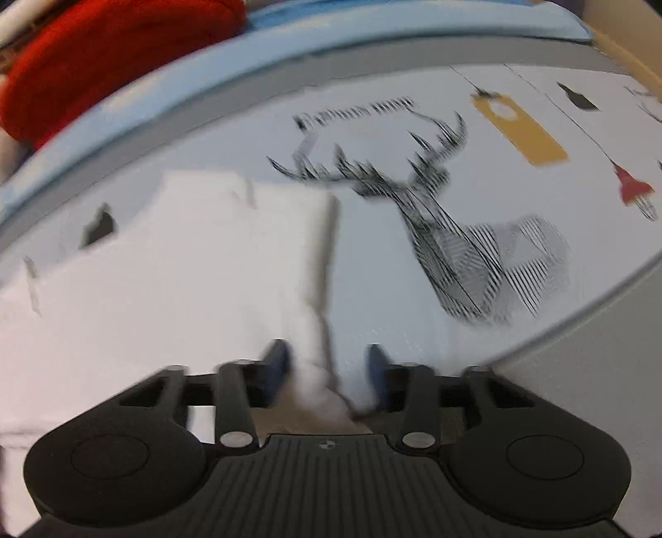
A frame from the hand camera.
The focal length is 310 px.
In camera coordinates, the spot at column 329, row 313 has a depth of 17.8 cm.
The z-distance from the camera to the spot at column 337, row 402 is 15.1 cm.
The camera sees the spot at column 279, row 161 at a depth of 24.8 cm.
